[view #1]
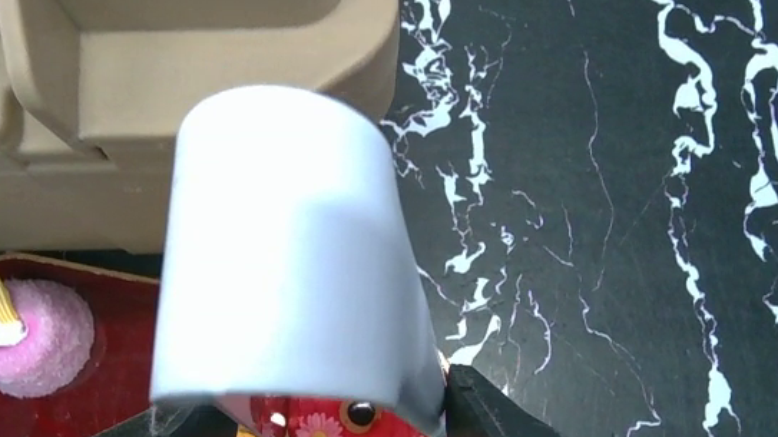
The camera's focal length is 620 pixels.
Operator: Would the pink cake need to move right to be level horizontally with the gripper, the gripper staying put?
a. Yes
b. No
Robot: a
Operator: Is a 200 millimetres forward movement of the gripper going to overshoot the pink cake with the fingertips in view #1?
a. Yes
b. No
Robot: a
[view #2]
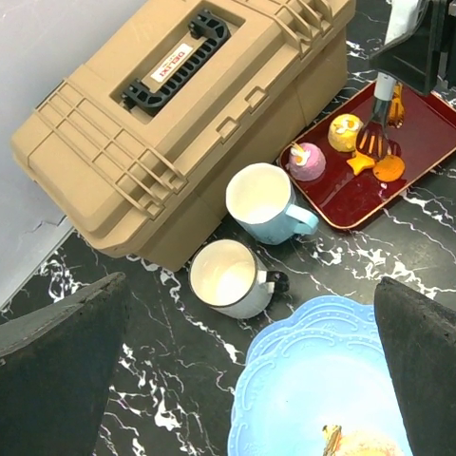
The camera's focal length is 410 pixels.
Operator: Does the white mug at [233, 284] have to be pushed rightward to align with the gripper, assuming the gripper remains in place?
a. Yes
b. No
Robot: a
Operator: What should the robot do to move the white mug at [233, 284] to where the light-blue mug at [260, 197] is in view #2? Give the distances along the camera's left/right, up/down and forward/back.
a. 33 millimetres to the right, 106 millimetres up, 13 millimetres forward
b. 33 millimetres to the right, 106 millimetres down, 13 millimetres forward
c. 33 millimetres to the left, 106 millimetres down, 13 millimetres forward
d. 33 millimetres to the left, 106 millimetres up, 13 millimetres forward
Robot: a
